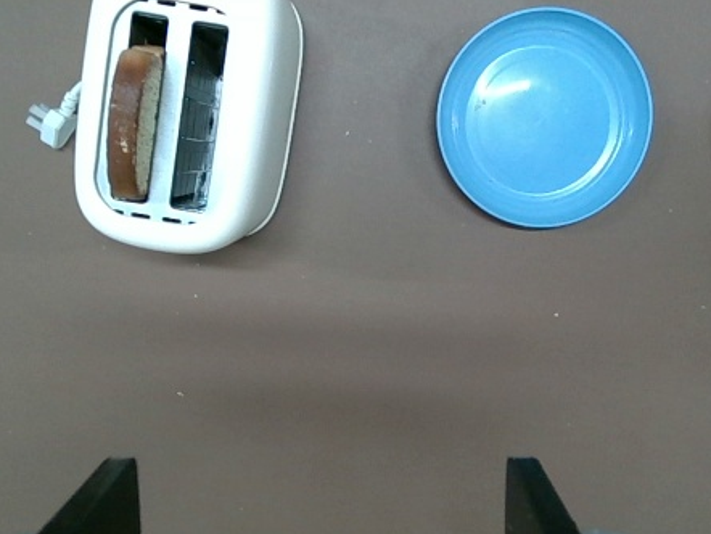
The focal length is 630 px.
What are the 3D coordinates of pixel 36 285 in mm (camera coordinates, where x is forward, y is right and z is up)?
(613, -313, -18)

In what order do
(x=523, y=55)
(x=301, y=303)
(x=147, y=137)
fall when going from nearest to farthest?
1. (x=147, y=137)
2. (x=523, y=55)
3. (x=301, y=303)

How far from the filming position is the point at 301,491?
25.64 inches

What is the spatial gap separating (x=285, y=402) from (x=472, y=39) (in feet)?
1.28

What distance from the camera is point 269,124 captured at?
1.490 feet

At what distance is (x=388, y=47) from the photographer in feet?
1.88

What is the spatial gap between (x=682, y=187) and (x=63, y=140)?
0.59m

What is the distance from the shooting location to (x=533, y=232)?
60.3cm

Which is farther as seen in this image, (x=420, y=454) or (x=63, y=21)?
(x=420, y=454)

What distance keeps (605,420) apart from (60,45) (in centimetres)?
64.6

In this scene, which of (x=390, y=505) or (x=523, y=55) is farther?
(x=390, y=505)

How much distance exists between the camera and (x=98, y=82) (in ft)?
1.39

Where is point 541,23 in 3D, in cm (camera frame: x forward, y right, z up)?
(55.1, 16.9, 22.2)

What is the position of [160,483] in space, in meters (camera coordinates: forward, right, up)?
(0.650, -0.200, -0.221)

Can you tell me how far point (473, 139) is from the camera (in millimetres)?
577

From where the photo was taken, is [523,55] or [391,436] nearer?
[523,55]

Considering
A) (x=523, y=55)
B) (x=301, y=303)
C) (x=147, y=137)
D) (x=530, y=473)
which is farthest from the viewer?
(x=301, y=303)

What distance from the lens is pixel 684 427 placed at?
63.8 centimetres

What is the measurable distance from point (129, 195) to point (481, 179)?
12.47 inches

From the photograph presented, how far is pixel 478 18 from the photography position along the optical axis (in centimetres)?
56.7

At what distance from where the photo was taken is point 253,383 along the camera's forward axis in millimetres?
631

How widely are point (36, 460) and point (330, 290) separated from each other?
35.0 cm

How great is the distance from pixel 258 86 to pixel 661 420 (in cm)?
51.8
